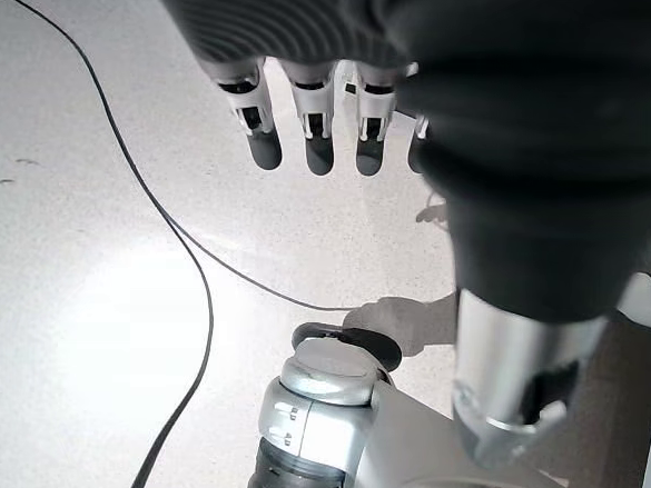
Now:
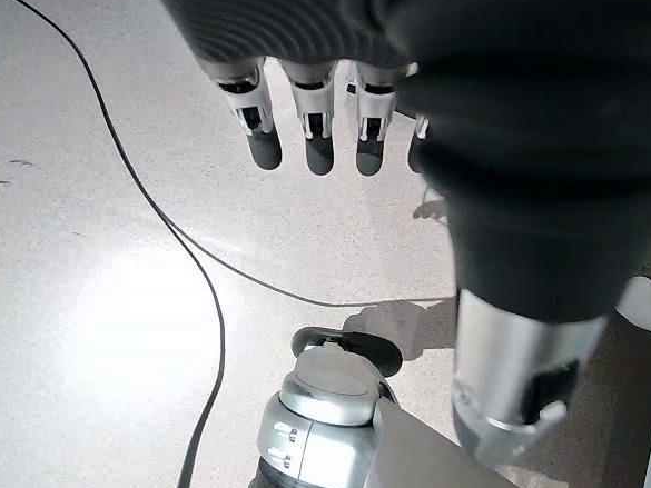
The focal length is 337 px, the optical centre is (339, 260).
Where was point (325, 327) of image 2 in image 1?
[324, 323]
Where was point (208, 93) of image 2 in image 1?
[209, 94]
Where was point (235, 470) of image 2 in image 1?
[235, 465]
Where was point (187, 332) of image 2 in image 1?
[188, 328]
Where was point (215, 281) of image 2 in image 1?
[210, 278]
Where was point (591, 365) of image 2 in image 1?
[591, 361]
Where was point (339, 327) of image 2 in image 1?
[339, 323]
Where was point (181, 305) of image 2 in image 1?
[182, 301]
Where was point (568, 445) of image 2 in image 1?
[567, 441]
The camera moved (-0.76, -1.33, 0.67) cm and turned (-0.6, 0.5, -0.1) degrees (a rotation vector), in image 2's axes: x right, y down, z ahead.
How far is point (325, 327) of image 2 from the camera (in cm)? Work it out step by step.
In image 1: (324, 323)
Lens distortion: small
Without the rotation = (324, 323) rotated by (0.6, -0.5, 0.1) degrees = (321, 319)
Shift in y = 319 - 327 = -8 px, too small to triangulate
Depth by eye ≈ 60.5 cm
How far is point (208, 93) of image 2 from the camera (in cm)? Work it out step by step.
In image 1: (209, 94)
Lens distortion: small
Without the rotation = (209, 94) rotated by (0.6, -0.5, 0.1) degrees = (205, 89)
Shift in y = 89 - 93 = -4 px, too small to triangulate
Depth by eye ≈ 63.4 cm
